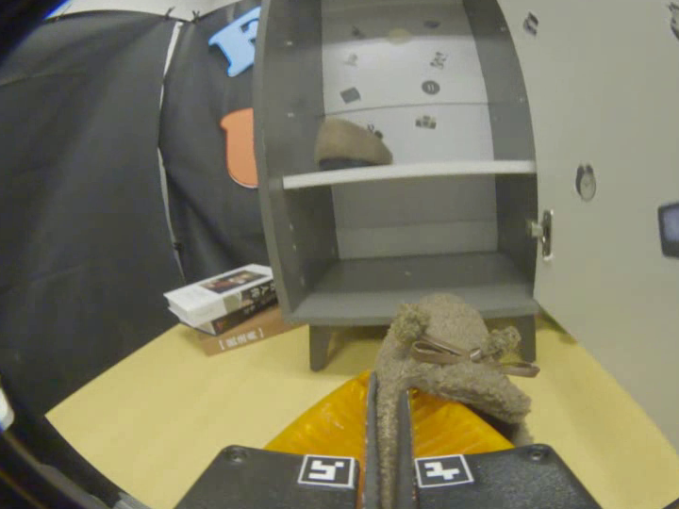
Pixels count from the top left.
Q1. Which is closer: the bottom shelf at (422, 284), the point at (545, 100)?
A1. point at (545, 100)

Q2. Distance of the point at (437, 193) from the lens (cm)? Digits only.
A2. 58.6

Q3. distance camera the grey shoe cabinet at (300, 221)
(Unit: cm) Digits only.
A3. 48.8

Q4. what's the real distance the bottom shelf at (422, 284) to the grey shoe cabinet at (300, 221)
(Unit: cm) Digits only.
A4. 22.5

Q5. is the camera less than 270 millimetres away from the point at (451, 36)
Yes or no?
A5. No

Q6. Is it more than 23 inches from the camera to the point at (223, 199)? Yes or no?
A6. Yes

